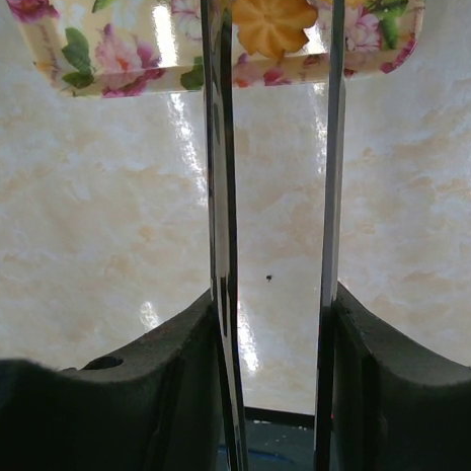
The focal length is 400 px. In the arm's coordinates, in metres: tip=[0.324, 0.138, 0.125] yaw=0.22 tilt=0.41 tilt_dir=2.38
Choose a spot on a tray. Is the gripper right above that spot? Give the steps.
Tray: at (109, 41)
Going straight down, the gripper lands at: (324, 174)
Error right in the picture ≈ -0.125 m
Error up in the picture ≈ 0.072 m
Picture right, in the arm's axes = (cos(yaw), sin(yaw)) = (cos(0.22), sin(0.22)) = (0.976, 0.218)
Picture up, in the arm's axes = (-sin(yaw), cos(yaw)) = (-0.218, 0.976)
Move = error right × picture right + error up × picture up = -0.125 × (0.976, 0.218) + 0.072 × (-0.218, 0.976) = (-0.138, 0.043) m
Goal = tip + move = (0.324, 0.138) + (-0.138, 0.043) = (0.186, 0.181) m
Length of the move = √((-0.138)² + 0.043²) = 0.145 m
Lined up (within 0.02 m)? 0.145 ≥ 0.02, so no
